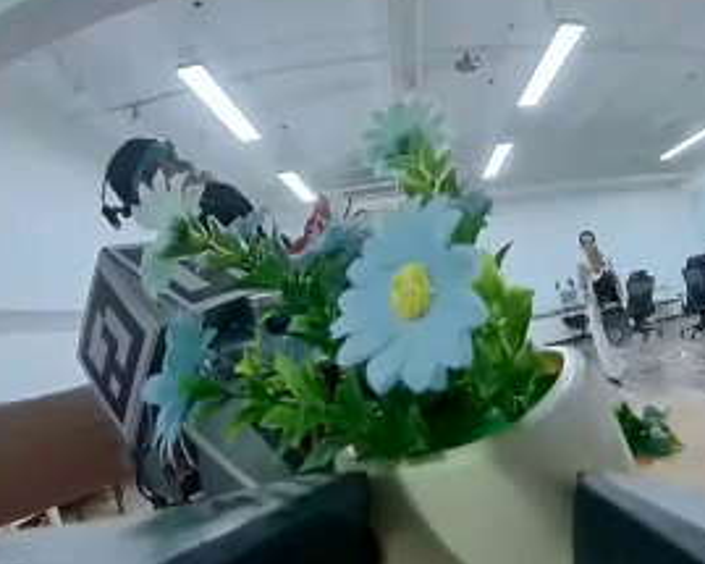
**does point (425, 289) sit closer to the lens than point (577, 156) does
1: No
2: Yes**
2

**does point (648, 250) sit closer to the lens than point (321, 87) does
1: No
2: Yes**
1

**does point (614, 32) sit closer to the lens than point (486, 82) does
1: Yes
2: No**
1

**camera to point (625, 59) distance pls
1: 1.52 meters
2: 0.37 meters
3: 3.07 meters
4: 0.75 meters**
3

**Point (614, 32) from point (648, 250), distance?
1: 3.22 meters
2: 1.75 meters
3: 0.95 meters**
1

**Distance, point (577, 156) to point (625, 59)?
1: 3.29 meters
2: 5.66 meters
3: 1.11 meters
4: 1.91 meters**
4

